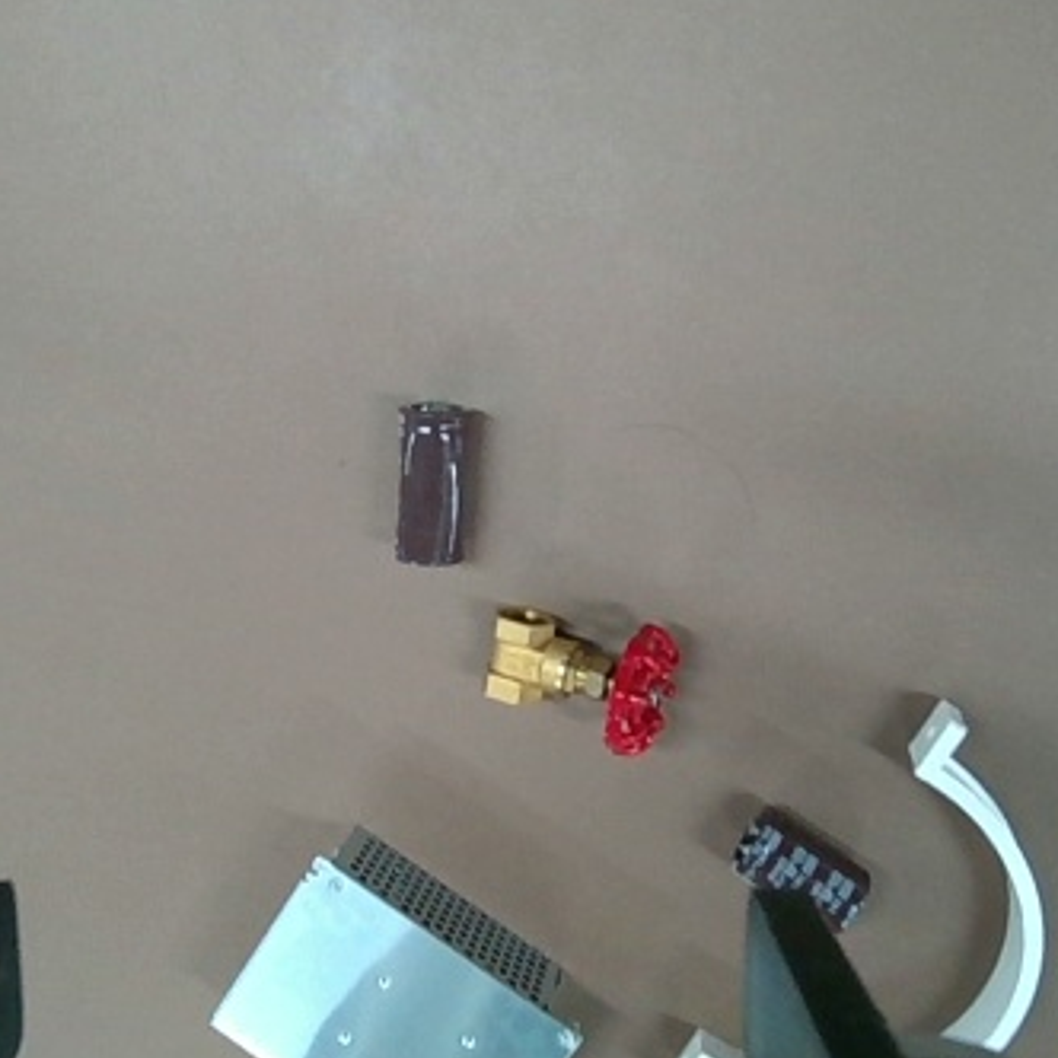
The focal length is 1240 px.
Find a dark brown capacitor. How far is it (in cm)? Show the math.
Location: (434, 482)
Edge pixels: (428, 565), (438, 403)
Size in pixels = √((438 − 428)² + (565 − 403)²) = 162 px
True size ≈ 6.4 cm
Distance from the camera = focal length × true size ÷ size in pixels = 1240 × 6.4 ÷ 162 = 49.0 cm
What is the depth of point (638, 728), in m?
0.464
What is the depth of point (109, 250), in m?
0.519
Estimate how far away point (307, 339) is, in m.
0.508
